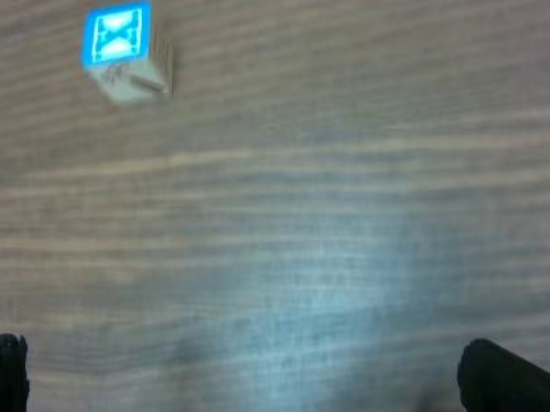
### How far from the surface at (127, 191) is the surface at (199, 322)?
about 2.7 inches

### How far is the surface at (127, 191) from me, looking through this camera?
about 7.4 inches

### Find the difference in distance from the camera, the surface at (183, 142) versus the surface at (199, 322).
about 1.2 inches

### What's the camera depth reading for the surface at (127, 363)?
about 6.3 inches

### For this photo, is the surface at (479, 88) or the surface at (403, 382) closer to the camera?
the surface at (403, 382)

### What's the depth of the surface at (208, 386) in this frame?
about 6.1 inches

